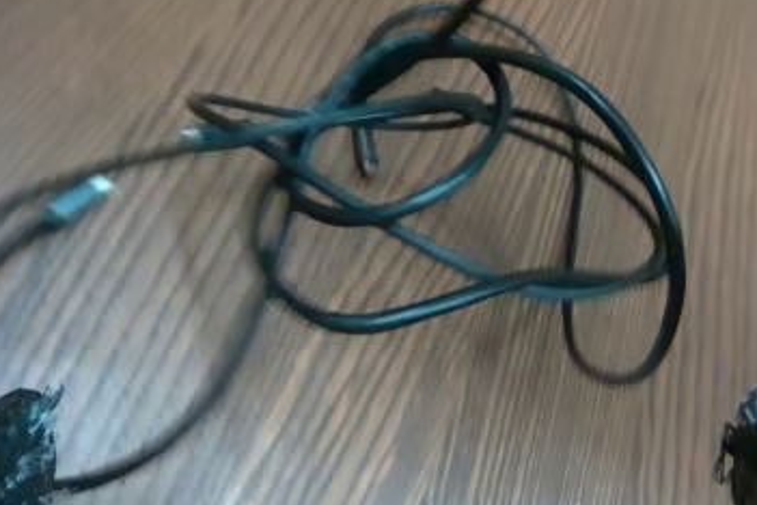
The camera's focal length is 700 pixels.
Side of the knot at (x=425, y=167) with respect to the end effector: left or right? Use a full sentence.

To grasp the knot at (x=425, y=167), the jaws have to slide right.

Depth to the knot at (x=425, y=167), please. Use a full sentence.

The distance from the camera to the knot at (x=425, y=167) is 37.0 cm.

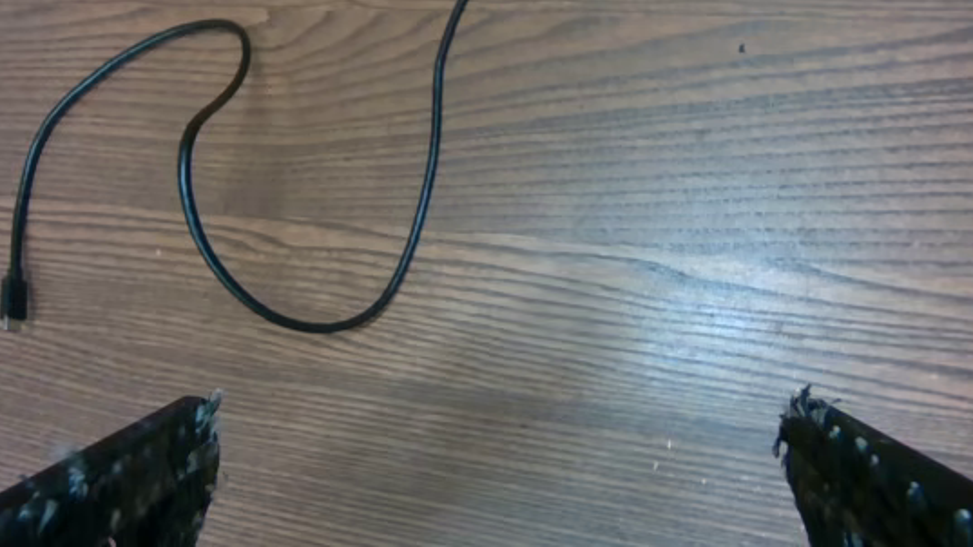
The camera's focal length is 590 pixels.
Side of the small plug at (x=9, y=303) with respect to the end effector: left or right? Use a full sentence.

To grasp the small plug at (x=9, y=303), the jaws have to slide left.

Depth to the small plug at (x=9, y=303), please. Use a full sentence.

The distance from the camera to the small plug at (x=9, y=303) is 30.2 cm.

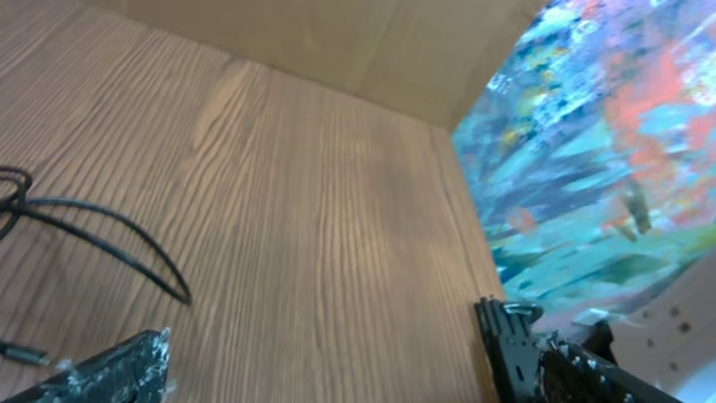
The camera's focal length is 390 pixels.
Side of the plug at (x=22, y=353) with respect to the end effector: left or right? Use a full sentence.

To grasp the plug at (x=22, y=353), the jaws have to slide left.

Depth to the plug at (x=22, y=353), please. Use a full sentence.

The distance from the camera to the plug at (x=22, y=353) is 27.0 cm.

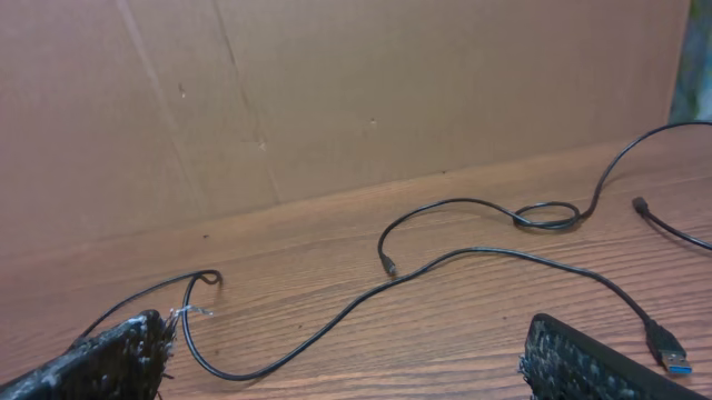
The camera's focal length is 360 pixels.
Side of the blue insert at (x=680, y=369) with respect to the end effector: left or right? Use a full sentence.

To grasp the blue insert at (x=680, y=369), the jaws have to slide right.

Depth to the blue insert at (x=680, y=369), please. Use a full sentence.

The distance from the camera to the blue insert at (x=680, y=369) is 24.0 cm.

